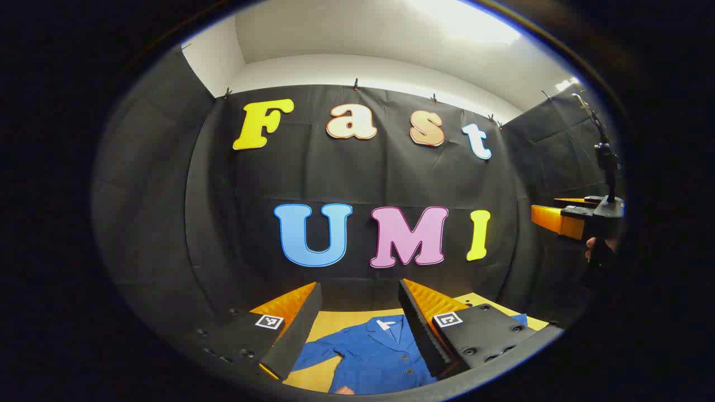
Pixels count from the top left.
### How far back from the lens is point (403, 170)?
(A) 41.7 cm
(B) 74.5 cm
(B) 74.5 cm

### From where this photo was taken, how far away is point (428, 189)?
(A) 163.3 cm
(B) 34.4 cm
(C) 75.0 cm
(C) 75.0 cm

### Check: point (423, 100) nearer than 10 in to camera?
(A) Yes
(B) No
(B) No

